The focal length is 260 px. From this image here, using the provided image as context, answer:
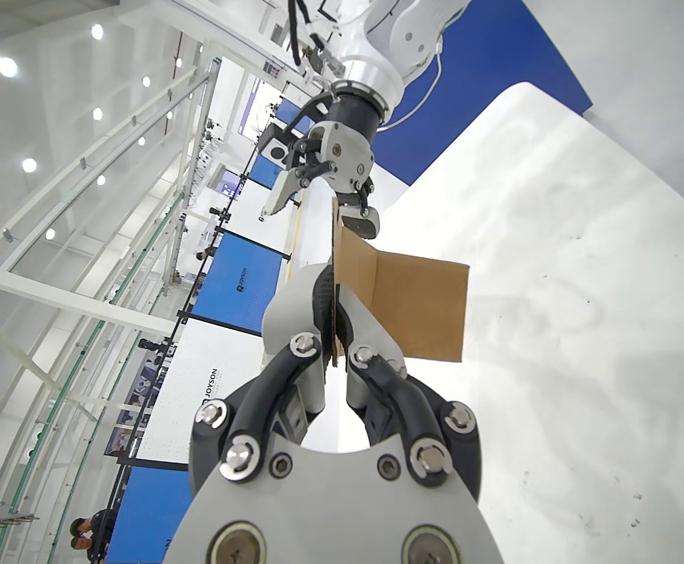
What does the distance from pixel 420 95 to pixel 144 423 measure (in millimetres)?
3165

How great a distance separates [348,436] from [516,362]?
35.1 cm

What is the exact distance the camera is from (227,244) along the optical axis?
360.0 centimetres

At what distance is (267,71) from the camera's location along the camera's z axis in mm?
6379

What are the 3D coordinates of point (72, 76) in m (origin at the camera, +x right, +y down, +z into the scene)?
(-4.724, -3.851, 4.038)

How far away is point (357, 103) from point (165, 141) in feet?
27.337

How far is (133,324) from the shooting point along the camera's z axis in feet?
9.156

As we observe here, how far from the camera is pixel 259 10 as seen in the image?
6.350m

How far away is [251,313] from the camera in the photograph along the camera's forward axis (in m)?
3.247

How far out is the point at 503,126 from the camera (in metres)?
0.433

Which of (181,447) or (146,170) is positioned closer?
(181,447)

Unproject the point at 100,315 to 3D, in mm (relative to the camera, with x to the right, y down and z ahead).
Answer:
(-2528, 292, 2654)

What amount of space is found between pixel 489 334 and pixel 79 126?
7.337 metres

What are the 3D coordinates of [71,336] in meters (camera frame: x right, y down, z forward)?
(-5.825, 1.052, 5.342)

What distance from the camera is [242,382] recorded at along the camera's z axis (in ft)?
9.068

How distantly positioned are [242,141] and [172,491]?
759.9cm

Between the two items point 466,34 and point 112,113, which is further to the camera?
point 112,113

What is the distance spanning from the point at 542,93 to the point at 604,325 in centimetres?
38.7

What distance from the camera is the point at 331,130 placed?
0.241 metres

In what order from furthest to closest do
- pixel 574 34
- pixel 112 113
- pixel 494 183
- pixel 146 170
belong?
pixel 146 170 → pixel 112 113 → pixel 574 34 → pixel 494 183

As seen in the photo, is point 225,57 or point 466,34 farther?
point 225,57

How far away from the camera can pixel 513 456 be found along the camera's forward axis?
0.864 feet

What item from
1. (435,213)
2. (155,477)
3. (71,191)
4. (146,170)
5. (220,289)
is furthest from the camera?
(146,170)
